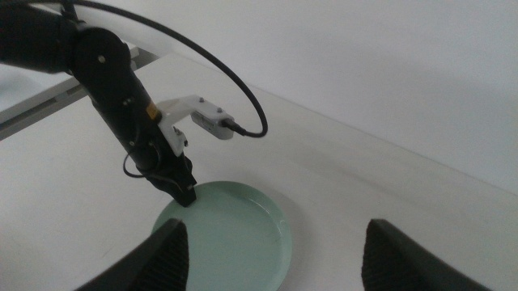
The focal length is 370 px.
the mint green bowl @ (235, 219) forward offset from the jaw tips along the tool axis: 37 cm
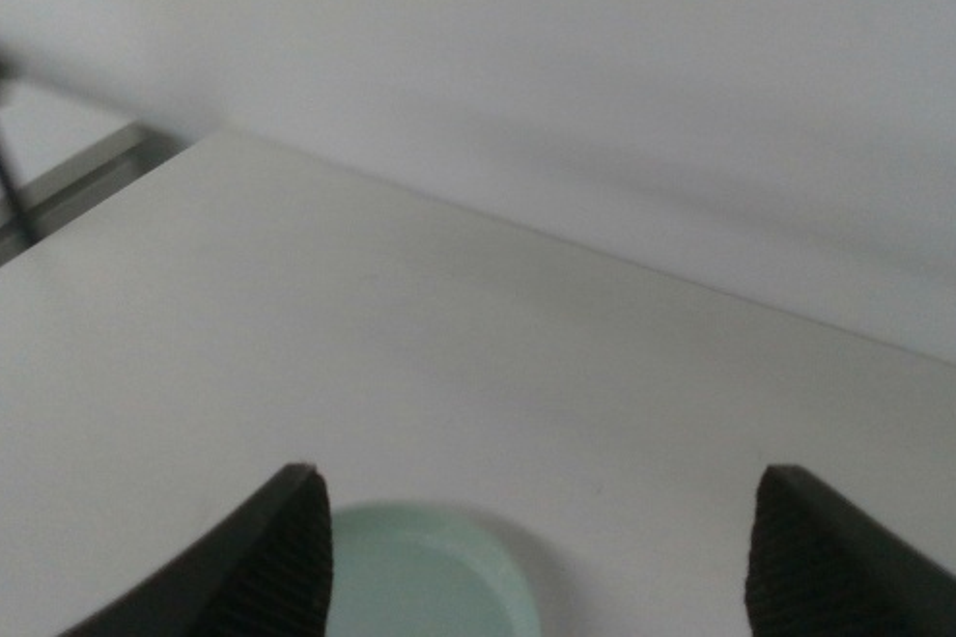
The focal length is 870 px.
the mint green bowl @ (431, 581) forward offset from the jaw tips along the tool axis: 31 cm
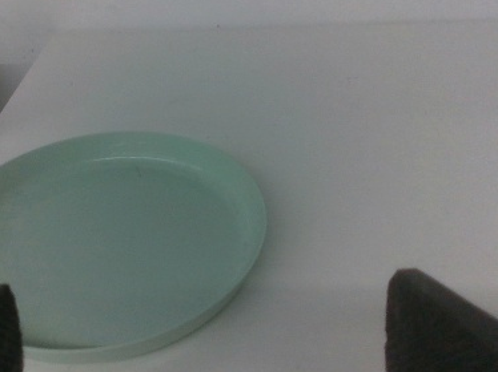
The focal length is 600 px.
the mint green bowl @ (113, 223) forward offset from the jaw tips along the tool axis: 23 cm
